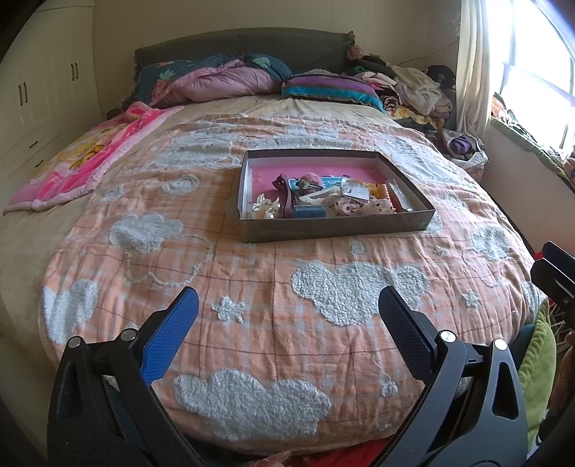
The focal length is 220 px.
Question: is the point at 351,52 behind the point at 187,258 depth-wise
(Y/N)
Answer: Y

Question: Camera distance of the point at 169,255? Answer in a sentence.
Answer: I'd say 26.1 centimetres.

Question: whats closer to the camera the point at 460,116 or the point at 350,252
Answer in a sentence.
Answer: I'd say the point at 350,252.

